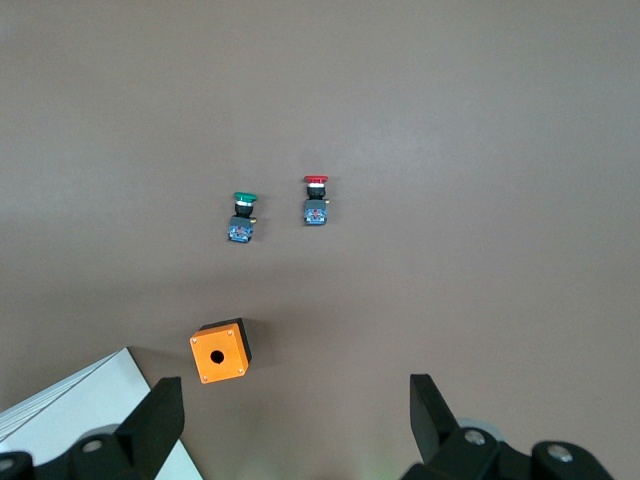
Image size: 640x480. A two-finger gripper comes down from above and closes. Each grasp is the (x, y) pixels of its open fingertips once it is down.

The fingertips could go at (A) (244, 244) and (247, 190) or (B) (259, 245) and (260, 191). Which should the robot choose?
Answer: A

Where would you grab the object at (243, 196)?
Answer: [[229, 214], [262, 220]]

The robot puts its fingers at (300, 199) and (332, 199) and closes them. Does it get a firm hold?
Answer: Yes

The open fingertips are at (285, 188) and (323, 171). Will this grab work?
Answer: No

